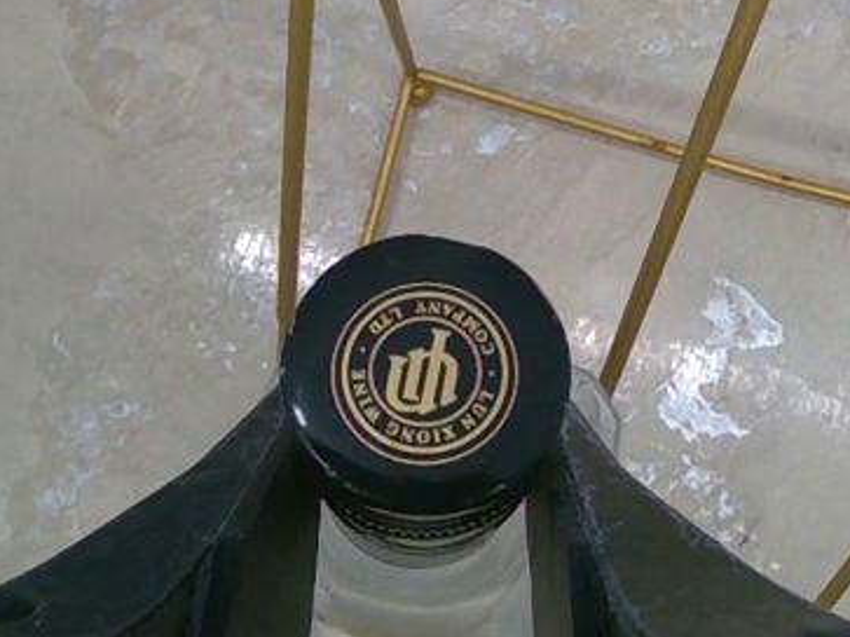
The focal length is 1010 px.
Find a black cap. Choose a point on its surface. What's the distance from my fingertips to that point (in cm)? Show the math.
Where the fingertips would meet: pixel (424, 399), depth ≈ 14.8 cm
Black cap: pixel (425, 375), depth ≈ 9.7 cm
Forward = object depth − fingertip depth = 9.7 − 14.8 = -5.1 cm
Right of the fingertips ≈ 0.3 cm
Down from the fingertips ≈ -1.1 cm
Straight-line distance = √(forward² + right² + down²) = √((-5.1)² + 0.3² + (-1.1)²) = 5.2 cm
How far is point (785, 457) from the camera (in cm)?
36.7
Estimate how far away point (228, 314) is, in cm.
37.6
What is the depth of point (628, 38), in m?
0.380
